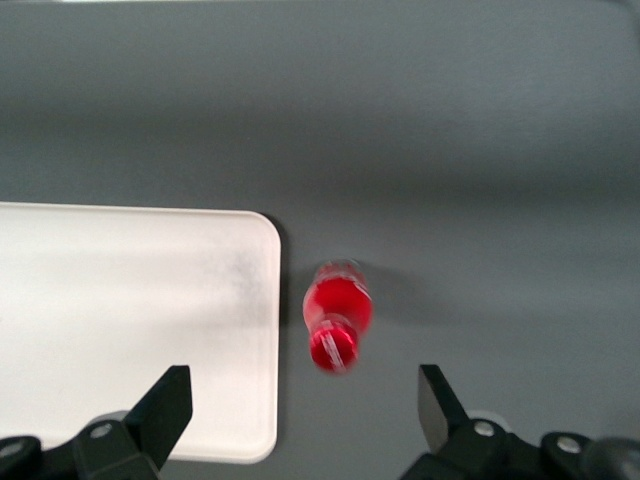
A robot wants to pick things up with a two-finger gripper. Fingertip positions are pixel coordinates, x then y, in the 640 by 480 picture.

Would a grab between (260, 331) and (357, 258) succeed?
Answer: No

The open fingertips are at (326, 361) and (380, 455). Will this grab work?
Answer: No

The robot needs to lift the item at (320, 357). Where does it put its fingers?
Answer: [[293, 319], [379, 318]]

